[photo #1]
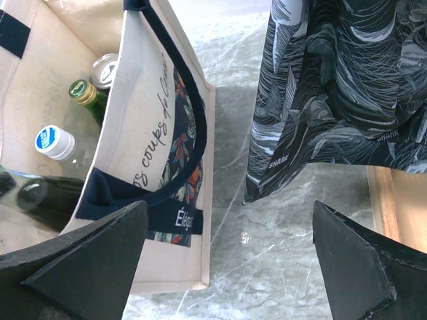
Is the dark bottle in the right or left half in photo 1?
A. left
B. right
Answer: A.
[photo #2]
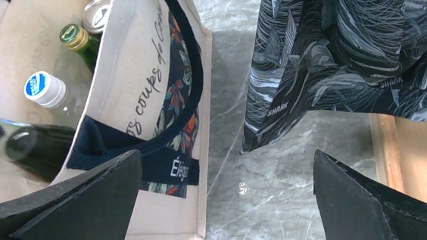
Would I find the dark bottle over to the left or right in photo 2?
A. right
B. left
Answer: B.
